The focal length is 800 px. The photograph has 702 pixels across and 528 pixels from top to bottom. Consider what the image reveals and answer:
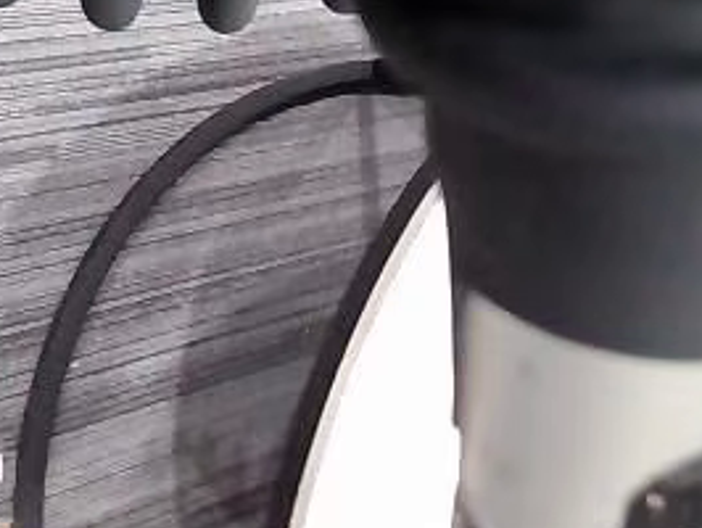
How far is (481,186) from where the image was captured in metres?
0.072

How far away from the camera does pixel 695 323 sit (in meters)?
0.072

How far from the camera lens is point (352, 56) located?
0.790 metres

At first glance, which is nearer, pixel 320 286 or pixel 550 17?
pixel 550 17

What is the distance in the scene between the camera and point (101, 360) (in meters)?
0.655

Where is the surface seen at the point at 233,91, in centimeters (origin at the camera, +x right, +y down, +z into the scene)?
(-10.6, -15.8, 71.7)

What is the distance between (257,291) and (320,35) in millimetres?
252

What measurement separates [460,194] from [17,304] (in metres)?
0.604

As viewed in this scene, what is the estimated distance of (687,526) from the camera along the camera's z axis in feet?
0.287

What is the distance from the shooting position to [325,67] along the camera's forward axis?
773mm

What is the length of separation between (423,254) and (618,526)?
0.289 m

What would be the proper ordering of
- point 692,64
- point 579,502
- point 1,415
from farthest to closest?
point 1,415, point 579,502, point 692,64

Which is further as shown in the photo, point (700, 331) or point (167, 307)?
point (167, 307)

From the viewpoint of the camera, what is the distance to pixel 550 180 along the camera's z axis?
6.7cm

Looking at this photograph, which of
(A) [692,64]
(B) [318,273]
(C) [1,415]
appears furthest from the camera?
(B) [318,273]

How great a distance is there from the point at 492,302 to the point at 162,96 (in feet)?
2.098

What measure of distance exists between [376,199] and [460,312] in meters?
0.736

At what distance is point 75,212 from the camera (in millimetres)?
636

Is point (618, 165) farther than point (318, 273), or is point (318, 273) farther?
point (318, 273)

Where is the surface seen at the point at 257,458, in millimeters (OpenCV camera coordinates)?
(-87, 176, 745)

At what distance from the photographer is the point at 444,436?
0.402m

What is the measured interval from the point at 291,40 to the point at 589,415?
2.327 feet

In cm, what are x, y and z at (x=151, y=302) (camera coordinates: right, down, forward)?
(-17.1, 3.3, 67.8)
